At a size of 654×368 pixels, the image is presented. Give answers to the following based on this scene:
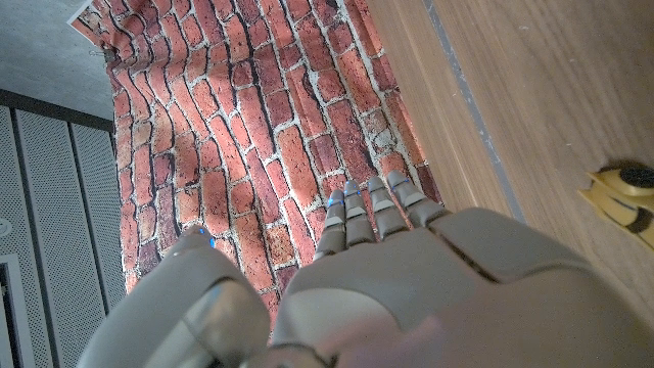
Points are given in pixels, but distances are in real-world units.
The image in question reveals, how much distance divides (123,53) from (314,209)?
93.5 cm

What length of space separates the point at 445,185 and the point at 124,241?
2.754 ft

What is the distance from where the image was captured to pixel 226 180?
648 millimetres

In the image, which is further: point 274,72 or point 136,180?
point 136,180

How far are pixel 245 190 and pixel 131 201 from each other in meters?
0.349

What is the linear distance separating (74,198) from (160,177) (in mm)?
949

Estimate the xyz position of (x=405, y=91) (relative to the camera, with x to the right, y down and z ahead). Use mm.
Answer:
(183, -200, 501)

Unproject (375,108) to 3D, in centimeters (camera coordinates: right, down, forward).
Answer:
(12.9, -18.0, 54.7)

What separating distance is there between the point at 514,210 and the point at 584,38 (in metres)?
0.171

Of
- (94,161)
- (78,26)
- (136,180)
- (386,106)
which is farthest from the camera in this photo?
(94,161)

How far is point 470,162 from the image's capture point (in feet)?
1.038

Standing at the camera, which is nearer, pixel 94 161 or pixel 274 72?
pixel 274 72

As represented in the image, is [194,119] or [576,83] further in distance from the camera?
[194,119]

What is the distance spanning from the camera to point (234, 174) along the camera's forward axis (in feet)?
2.136

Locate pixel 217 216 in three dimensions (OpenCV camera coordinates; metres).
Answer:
(-0.273, 0.062, 0.592)

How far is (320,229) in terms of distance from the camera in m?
0.517

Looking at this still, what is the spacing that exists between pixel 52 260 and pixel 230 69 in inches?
46.65

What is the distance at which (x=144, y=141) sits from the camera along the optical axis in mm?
722

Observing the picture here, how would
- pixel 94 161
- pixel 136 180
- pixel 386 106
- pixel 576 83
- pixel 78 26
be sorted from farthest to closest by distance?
pixel 94 161
pixel 78 26
pixel 136 180
pixel 386 106
pixel 576 83

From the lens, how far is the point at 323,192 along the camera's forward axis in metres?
0.526

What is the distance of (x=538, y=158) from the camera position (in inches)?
7.62

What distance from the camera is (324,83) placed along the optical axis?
575 mm

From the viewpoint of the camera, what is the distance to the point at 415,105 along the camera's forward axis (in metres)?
0.468
